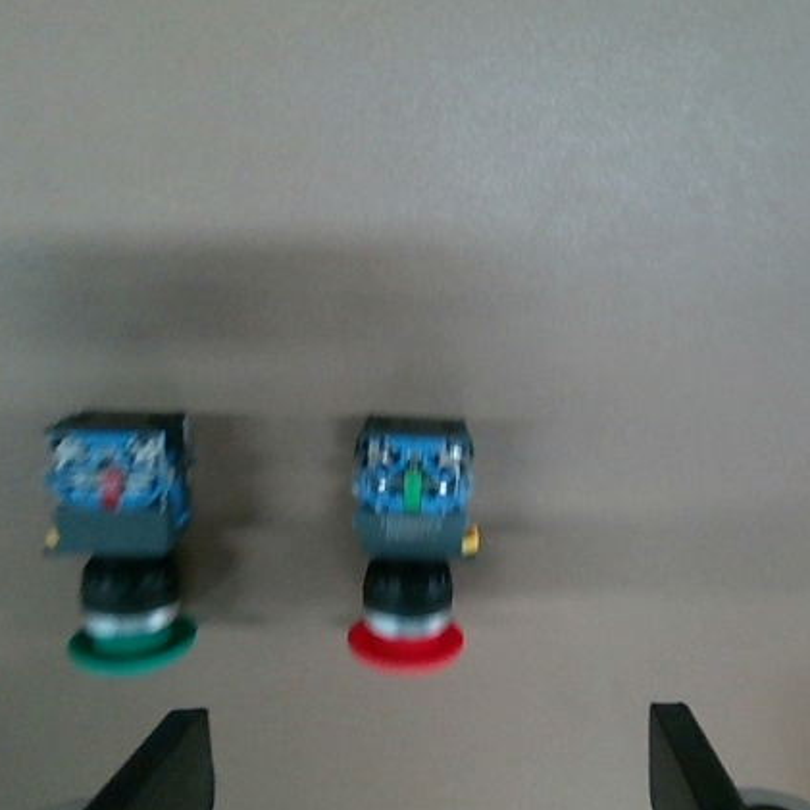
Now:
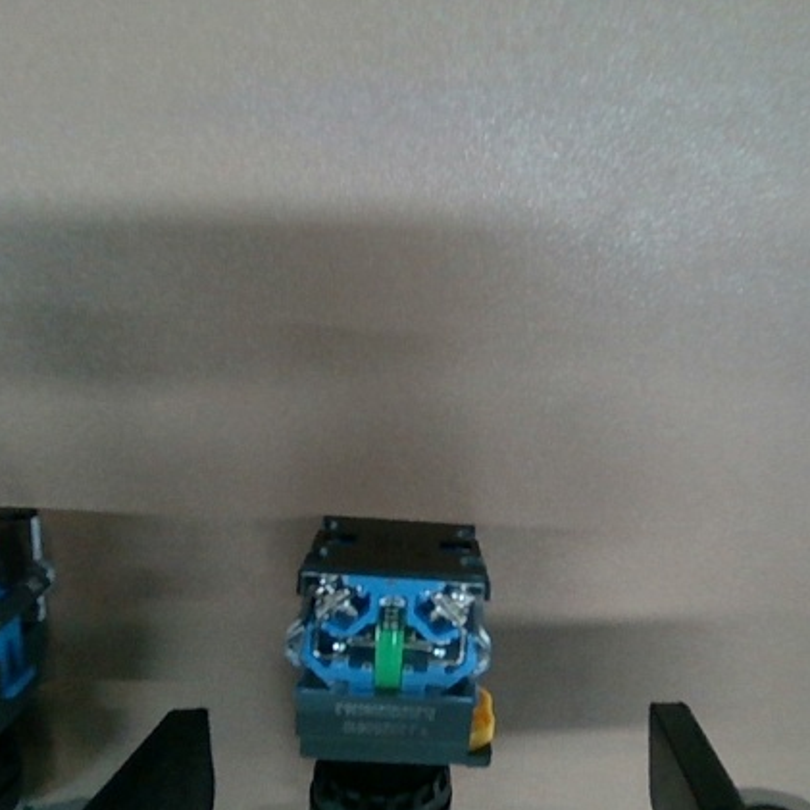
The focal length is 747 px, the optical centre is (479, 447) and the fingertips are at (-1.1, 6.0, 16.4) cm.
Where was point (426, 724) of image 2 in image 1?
[435, 534]
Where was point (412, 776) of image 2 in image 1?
[427, 569]
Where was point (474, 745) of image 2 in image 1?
[466, 552]
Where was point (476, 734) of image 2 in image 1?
[467, 543]
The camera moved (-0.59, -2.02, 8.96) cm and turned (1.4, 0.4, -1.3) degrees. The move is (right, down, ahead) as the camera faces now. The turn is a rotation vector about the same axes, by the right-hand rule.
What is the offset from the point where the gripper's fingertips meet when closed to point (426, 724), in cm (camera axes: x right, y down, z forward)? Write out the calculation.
Same point in image 1: (435, 534)
Lens distortion: small
Without the rotation = (435, 534) rotated by (-1.4, -0.4, 1.3) degrees = (427, 552)
Disparity in y = 552 - 724 = -172 px
Pixels from centre = 552 - 447 = 105 px
Depth = (focal length * move down - pixels from centre * move ahead) / disparity = (747 * (-2.02) - 105 * 8.96) / (-172) = (-1508.94 - 940.8) / (-172) = -2449.74 / (-172) = 14.2 cm
Right of the camera = (x - centre x) * depth / focal length = (426 - 479) * 14.2 / 747 = -1.0 cm
Down from the camera = (y - centre y) * depth / focal length = (724 - 447) * 14.2 / 747 = 5.3 cm
From the fingertips = (right, down, depth) - fingertips = (-1.0, 5.3, 14.2) - (-1.1, 6.0, 16.4) = (0.1, -0.7, -2.2) cm
Between the fingers? yes
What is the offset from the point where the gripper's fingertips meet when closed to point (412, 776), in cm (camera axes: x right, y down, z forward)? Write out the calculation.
Same point in image 1: (427, 569)
Lens distortion: small
Without the rotation = (427, 569) rotated by (-1.4, -0.4, 1.3) degrees = (419, 587)
Disparity in y = 587 - 776 = -189 px
Pixels from centre = 587 - 447 = 140 px
Depth = (focal length * move down - pixels from centre * move ahead) / disparity = (747 * (-2.02) - 140 * 8.96) / (-189) = (-1508.94 - 1254.4) / (-189) = -2763.34 / (-189) = 14.6 cm
Right of the camera = (x - centre x) * depth / focal length = (412 - 479) * 14.6 / 747 = -1.3 cm
Down from the camera = (y - centre y) * depth / focal length = (776 - 447) * 14.6 / 747 = 6.4 cm
From the fingertips = (right, down, depth) - fingertips = (-1.3, 6.4, 14.6) - (-1.1, 6.0, 16.4) = (-0.2, 0.4, -1.8) cm
Between the fingers? yes
